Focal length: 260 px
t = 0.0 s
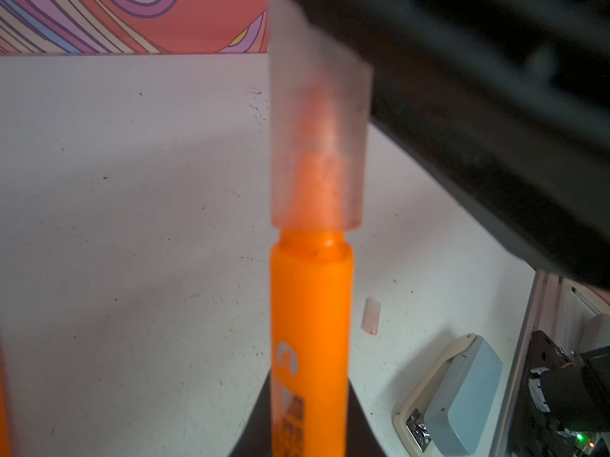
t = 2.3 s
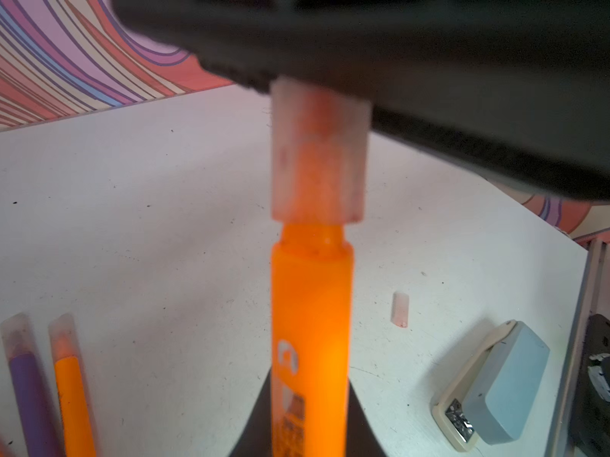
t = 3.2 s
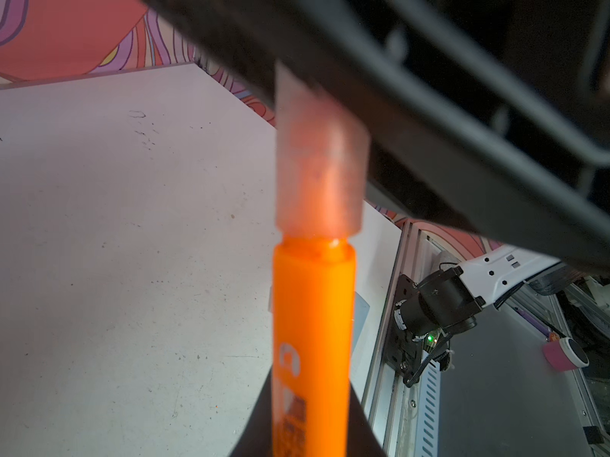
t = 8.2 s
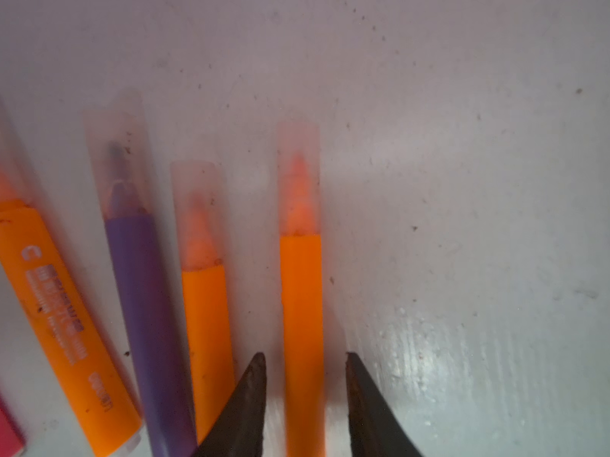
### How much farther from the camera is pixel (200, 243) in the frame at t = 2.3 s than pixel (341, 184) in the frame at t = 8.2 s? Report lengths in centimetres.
22.2 centimetres

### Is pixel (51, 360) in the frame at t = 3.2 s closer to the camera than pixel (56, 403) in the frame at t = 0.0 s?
no

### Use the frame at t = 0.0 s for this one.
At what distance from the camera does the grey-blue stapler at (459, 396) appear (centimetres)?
around 23.6 centimetres

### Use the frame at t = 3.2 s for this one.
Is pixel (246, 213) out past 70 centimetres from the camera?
no

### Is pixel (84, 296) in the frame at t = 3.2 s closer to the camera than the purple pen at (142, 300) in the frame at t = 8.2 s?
no

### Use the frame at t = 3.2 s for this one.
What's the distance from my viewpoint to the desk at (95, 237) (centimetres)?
around 33.5 centimetres

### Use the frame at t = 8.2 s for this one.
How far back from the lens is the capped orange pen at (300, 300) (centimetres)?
around 9.1 centimetres

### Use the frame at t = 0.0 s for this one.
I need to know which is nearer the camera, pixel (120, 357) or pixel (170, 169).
pixel (120, 357)

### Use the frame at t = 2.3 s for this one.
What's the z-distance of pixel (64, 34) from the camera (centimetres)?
around 37.0 centimetres

